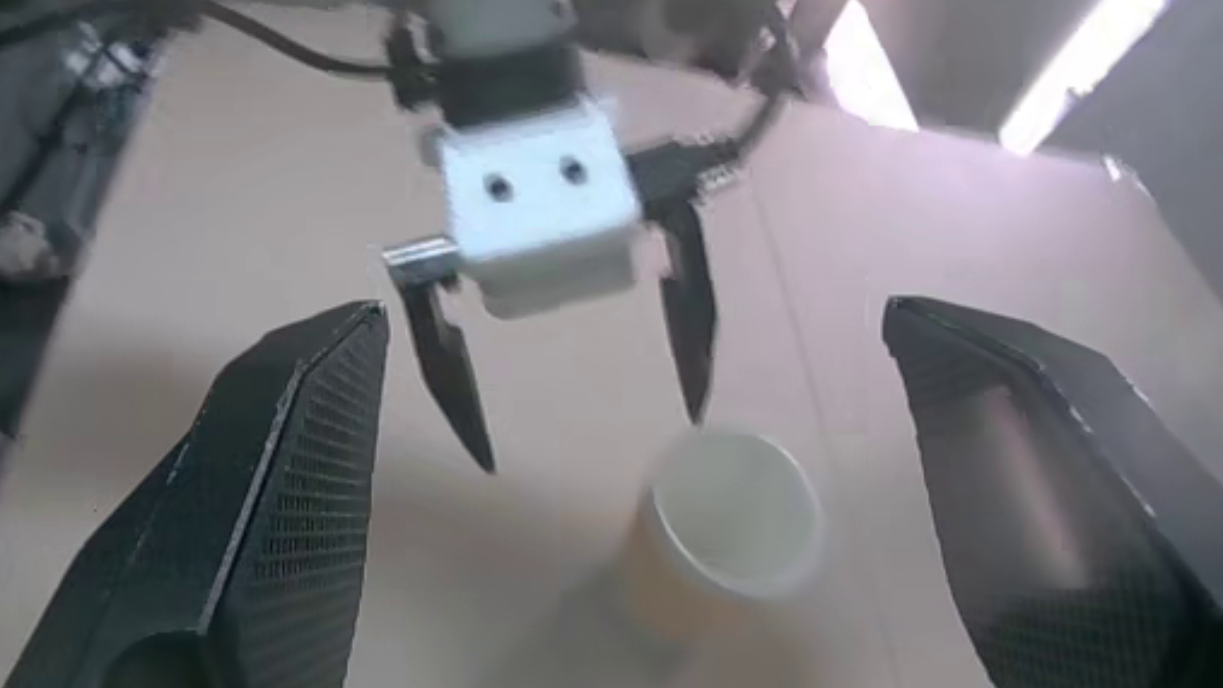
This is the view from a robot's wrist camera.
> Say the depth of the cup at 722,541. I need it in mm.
430 millimetres
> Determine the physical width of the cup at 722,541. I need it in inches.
3.6 inches
